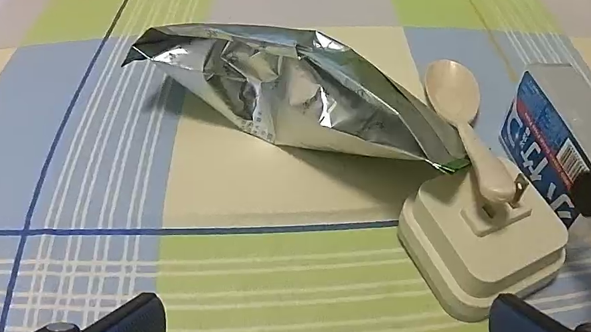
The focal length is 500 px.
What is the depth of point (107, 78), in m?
0.30
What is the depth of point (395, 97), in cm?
22.0
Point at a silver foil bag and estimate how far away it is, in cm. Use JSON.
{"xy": [291, 88], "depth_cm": 23.1}
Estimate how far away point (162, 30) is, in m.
0.24
